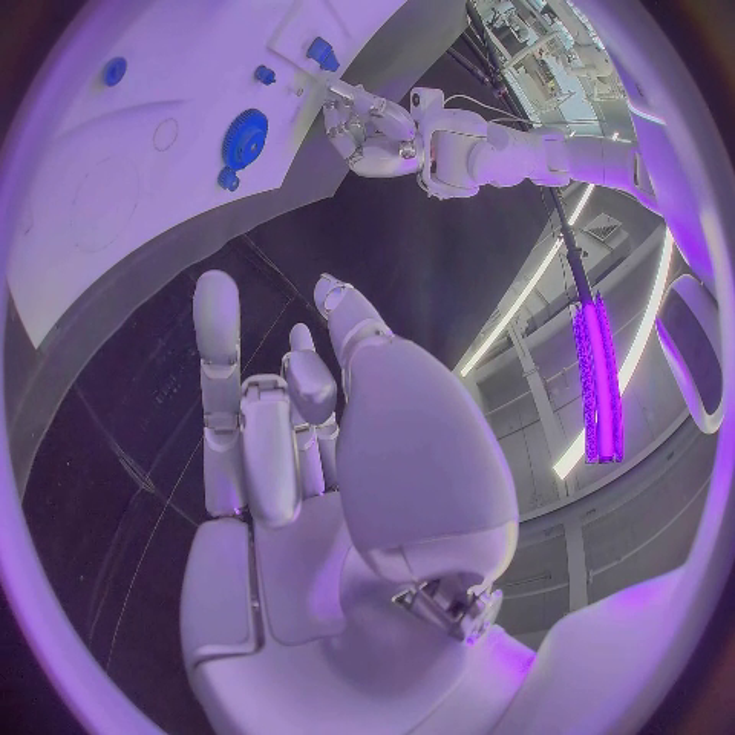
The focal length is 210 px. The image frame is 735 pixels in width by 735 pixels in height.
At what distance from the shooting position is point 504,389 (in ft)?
8.229

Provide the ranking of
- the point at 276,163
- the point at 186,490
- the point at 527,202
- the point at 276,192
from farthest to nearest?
the point at 527,202 > the point at 186,490 > the point at 276,192 > the point at 276,163

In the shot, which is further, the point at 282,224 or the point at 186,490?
the point at 282,224

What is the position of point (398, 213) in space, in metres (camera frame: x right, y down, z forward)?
(0.159, -0.507, 0.757)

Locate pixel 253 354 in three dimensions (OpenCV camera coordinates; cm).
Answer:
(-42.8, -3.8, 76.2)

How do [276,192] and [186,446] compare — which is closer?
[276,192]

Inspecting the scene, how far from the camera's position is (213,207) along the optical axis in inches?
7.53

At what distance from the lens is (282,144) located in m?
0.224

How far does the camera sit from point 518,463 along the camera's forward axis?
2.105 metres

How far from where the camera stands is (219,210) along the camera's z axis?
0.209 meters

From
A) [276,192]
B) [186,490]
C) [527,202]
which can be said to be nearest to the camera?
[276,192]

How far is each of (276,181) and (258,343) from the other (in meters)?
0.595

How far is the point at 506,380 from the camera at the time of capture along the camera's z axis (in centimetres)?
250.5

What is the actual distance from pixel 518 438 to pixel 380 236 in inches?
107.31

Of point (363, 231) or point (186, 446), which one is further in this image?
point (363, 231)

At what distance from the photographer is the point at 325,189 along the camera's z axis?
0.554 meters

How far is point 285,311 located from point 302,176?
0.597 metres

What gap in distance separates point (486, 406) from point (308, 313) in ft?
9.305

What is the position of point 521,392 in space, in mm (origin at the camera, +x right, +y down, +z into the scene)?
(2155, 282, 2263)

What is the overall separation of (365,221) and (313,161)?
472 millimetres

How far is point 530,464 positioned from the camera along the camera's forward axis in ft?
6.391

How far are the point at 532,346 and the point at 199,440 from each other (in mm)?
3318

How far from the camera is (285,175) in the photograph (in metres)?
0.298
